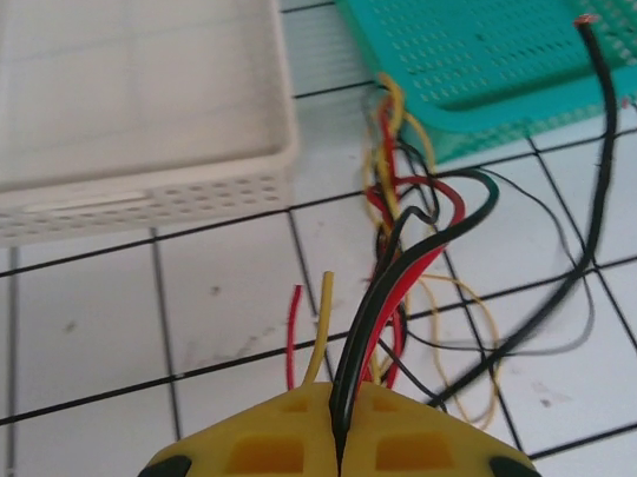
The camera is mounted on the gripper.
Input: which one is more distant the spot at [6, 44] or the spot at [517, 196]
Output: spot at [6, 44]
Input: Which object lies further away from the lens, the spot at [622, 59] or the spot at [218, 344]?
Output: spot at [622, 59]
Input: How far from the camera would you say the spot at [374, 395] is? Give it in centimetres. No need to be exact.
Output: 8
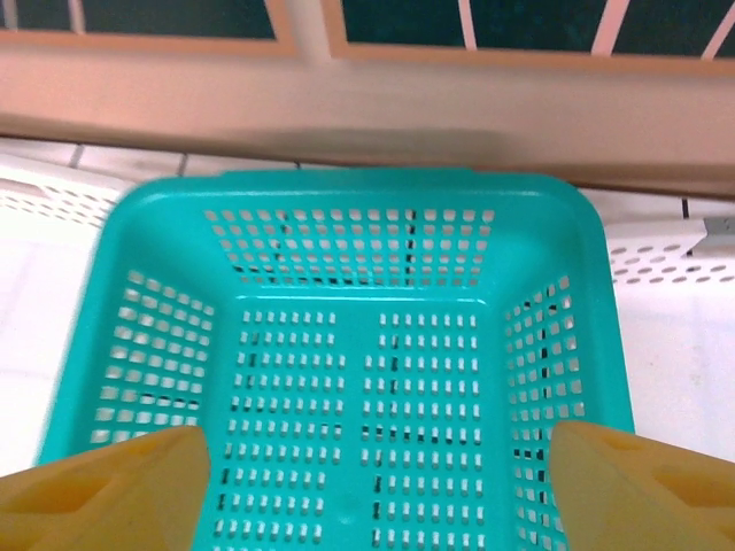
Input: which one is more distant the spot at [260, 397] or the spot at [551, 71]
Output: spot at [260, 397]
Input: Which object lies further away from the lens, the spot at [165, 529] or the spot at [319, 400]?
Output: spot at [319, 400]
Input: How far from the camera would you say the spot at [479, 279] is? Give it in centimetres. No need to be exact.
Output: 30
